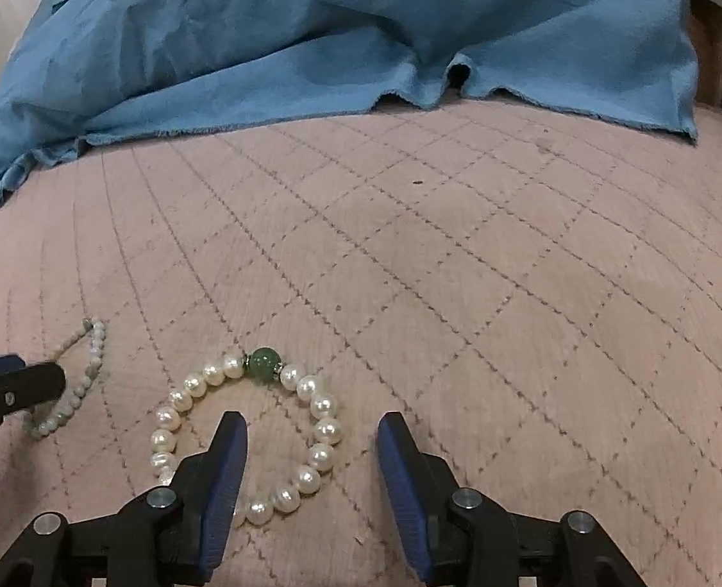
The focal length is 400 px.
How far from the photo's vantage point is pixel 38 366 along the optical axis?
132mm

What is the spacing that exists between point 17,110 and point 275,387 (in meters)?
0.542

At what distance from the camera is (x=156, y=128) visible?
0.330 meters

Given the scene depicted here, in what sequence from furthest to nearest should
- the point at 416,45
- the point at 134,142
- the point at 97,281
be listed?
1. the point at 134,142
2. the point at 416,45
3. the point at 97,281

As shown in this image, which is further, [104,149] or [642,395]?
[104,149]

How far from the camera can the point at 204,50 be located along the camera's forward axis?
0.304 meters

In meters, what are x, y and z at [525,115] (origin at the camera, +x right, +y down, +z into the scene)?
(0.122, -0.129, 0.248)

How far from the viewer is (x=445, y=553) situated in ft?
0.212

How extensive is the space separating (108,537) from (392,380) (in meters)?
0.100

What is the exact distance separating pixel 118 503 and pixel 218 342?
78 millimetres

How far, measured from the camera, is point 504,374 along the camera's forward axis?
0.127m

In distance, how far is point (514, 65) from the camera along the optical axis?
282mm

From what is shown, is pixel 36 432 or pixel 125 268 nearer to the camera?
pixel 36 432

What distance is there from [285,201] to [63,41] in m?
0.410

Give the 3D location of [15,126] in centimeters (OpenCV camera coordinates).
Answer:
(-46.0, -24.6, 34.9)

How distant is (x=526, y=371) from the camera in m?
0.126

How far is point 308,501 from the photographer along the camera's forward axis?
0.356 ft
